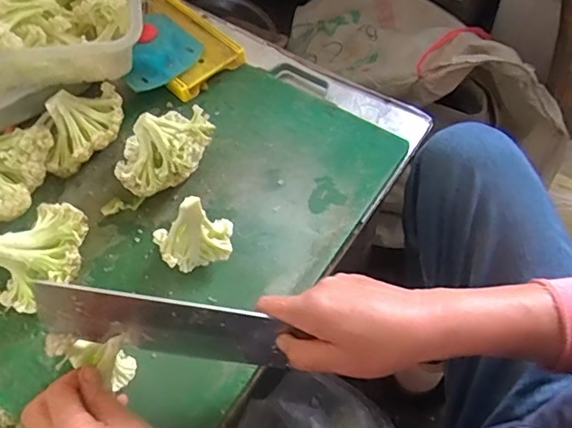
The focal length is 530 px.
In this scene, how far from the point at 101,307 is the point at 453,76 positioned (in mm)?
555

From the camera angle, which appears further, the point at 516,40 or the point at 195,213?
the point at 516,40

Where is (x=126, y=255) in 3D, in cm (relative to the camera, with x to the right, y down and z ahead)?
(-16.3, 4.3, 54.3)

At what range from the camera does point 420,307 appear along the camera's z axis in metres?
0.380

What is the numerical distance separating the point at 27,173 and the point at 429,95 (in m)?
0.529

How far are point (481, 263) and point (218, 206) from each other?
0.275 metres

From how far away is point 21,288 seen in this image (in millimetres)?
496

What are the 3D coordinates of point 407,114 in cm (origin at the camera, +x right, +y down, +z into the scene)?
(14.6, -12.0, 63.8)

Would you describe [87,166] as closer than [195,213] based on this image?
No

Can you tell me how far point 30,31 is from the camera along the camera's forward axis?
1.710 feet

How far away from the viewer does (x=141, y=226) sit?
0.561 meters

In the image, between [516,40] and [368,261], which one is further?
[516,40]

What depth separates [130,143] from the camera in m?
0.583

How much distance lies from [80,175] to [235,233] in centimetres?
18.8

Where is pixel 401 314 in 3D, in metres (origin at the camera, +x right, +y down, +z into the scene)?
(0.082, 0.072, 0.376)

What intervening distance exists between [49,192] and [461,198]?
43.2 cm

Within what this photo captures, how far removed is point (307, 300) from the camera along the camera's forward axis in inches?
15.26

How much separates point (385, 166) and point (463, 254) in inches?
5.11

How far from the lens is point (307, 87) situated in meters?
0.674

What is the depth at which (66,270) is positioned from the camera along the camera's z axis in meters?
0.497

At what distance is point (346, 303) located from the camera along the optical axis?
383mm

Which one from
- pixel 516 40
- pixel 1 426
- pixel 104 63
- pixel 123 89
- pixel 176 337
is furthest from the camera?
pixel 516 40

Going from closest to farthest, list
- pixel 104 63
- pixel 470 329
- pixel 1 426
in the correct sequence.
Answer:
pixel 470 329 < pixel 1 426 < pixel 104 63
